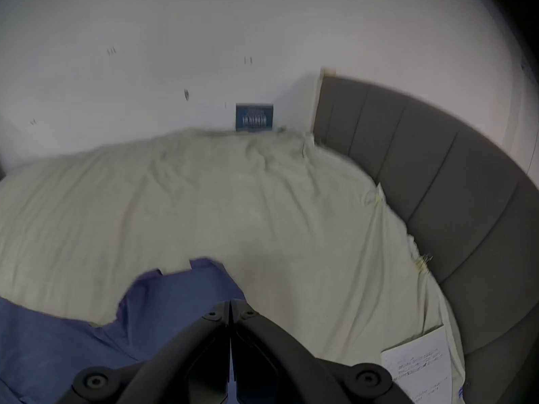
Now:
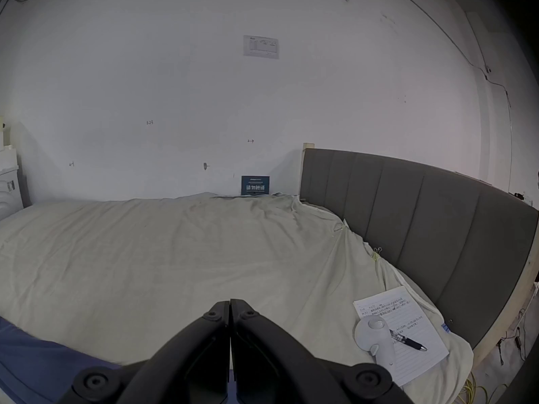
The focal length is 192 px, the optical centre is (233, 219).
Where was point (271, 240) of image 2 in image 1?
[272, 217]
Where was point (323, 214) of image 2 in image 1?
[348, 170]
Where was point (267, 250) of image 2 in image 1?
[265, 240]
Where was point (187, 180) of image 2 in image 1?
[164, 114]
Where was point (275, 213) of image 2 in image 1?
[279, 161]
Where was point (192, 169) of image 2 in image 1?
[170, 99]
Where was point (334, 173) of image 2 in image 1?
[369, 114]
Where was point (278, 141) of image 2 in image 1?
[286, 61]
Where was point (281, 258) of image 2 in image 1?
[287, 259]
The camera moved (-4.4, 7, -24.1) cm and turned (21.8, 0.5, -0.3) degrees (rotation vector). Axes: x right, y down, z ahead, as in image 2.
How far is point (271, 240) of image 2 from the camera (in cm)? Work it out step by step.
In image 1: (272, 217)
Lens distortion: small
With the camera's turn undone = (272, 217) rotated by (-21.8, -0.5, 0.3) degrees = (273, 294)
Disparity in y = 294 − 240 = 54 px
Pixels from centre = 294 − 219 = 75 px
Depth = (focal length × move down − pixels from centre × move ahead) / disparity = (192 × 7 − 75 × (-24.1)) / 54 = (1344 − (-1807.5)) / 54 = 3151.5 / 54 = 58.4 cm
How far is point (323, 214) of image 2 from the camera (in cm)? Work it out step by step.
In image 1: (348, 170)
Lens distortion: too large to triangulate
Depth by eye ≈ 72.8 cm
